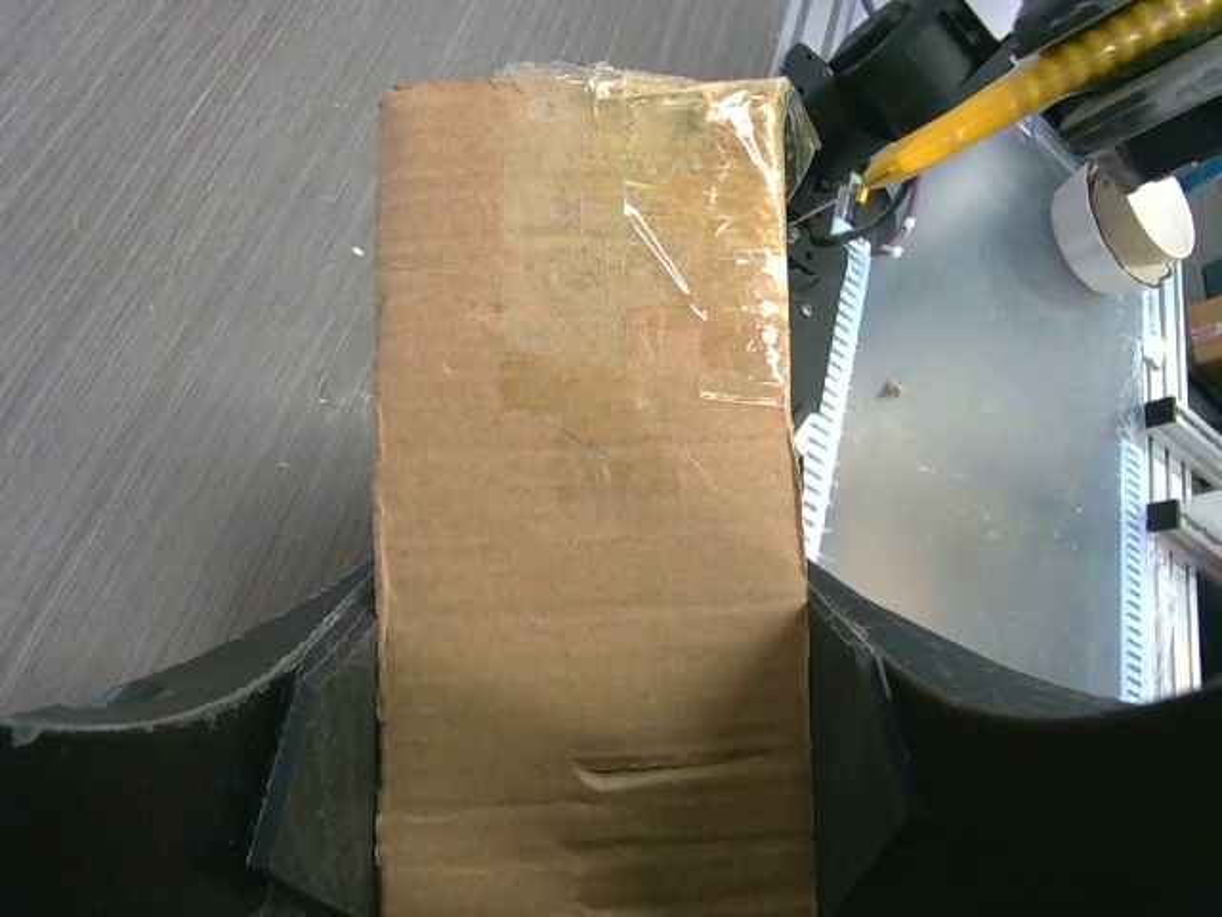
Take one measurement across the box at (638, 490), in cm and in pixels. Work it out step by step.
Real size ~ 6.0 cm
Edges: (374, 494), (798, 489)
Apparent size = sqrt((798 - 374)**2 + (494 - 489)**2) = 424 px
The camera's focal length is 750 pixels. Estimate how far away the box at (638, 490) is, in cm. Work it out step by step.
Depth = focal length * real size / apparent size = 750 * 6.0 / 424 = 10.6 cm
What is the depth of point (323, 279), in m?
0.357
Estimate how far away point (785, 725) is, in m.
0.103
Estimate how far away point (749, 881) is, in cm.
10.1
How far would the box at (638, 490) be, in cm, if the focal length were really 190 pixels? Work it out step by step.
Depth = focal length * real size / apparent size = 190 * 6.0 / 424 = 2.7 cm
